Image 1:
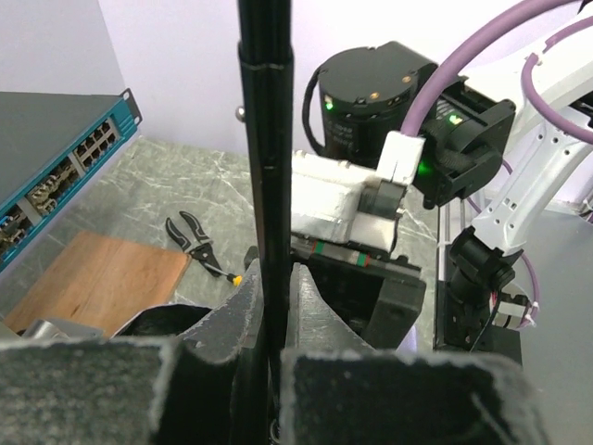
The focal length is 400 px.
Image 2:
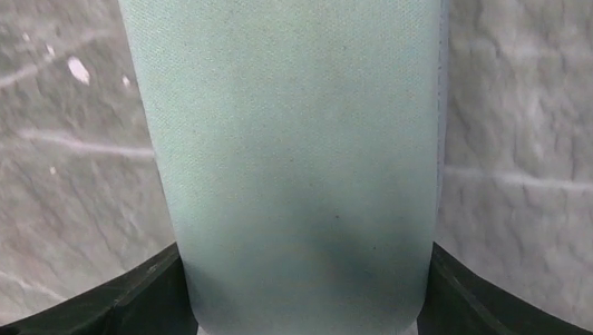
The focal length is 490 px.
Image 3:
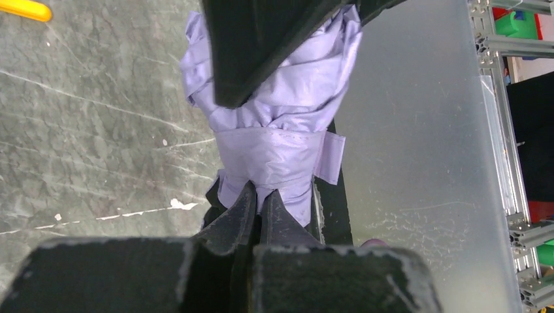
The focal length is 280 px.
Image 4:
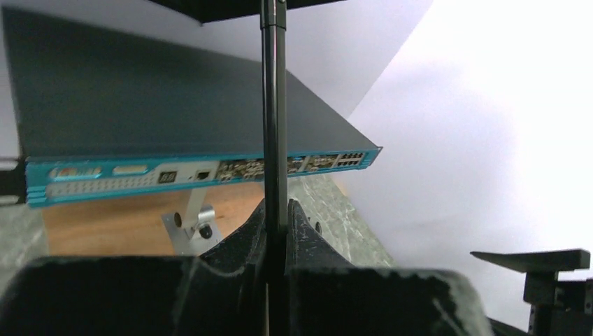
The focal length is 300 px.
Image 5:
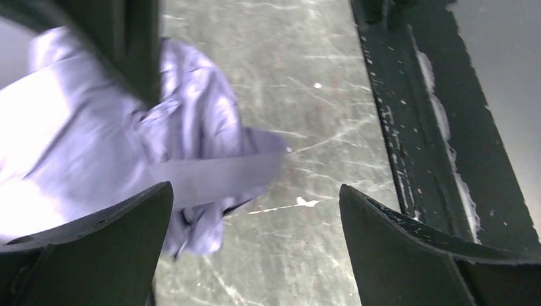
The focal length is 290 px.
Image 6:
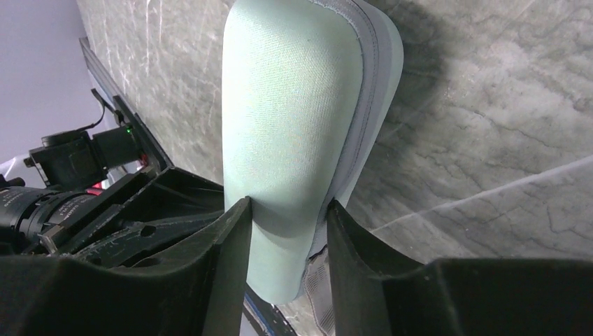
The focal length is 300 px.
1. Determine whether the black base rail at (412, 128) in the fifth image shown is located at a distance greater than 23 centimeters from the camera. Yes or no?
yes
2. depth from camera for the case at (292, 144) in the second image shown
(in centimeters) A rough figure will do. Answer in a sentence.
I'd estimate 10 centimeters.
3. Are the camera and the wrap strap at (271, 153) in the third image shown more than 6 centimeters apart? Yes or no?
yes
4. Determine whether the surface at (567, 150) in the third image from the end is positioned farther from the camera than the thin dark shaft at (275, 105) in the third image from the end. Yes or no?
yes
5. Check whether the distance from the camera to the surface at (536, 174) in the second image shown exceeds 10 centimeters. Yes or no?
yes
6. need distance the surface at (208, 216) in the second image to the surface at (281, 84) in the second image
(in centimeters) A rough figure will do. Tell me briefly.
Roughly 4 centimeters.
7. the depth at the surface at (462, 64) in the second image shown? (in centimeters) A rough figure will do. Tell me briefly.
Maybe 14 centimeters.
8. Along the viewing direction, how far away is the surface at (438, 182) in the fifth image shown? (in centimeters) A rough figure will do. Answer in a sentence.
The depth is 35 centimeters.
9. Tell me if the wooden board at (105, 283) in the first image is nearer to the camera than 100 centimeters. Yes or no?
yes
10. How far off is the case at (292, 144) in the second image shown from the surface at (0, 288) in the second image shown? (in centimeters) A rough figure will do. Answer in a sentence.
I get 16 centimeters.
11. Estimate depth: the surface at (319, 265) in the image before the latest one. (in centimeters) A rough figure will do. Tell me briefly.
About 39 centimeters from the camera.
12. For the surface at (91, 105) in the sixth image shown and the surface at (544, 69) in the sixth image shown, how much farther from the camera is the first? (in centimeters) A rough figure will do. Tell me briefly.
Around 64 centimeters deeper.
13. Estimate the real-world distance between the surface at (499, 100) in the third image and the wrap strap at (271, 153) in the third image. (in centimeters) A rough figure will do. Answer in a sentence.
I get 69 centimeters.
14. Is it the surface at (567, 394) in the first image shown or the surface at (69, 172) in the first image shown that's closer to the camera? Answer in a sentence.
The nearer one is the surface at (69, 172) in the first image shown.
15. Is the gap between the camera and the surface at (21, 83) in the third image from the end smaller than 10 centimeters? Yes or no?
no
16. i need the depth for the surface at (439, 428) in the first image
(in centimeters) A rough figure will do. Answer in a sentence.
That's 3 centimeters.
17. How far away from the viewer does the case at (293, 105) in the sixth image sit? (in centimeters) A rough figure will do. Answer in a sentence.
That's 11 centimeters.
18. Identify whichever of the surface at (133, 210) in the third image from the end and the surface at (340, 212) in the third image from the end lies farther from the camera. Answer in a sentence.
The farther one is the surface at (340, 212) in the third image from the end.
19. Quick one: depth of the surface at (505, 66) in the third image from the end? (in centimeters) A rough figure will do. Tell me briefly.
Maybe 67 centimeters.
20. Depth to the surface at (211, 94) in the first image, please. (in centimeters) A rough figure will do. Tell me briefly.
85 centimeters, roughly.
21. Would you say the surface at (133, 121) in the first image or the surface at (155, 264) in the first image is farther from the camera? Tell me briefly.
Farther: the surface at (155, 264) in the first image
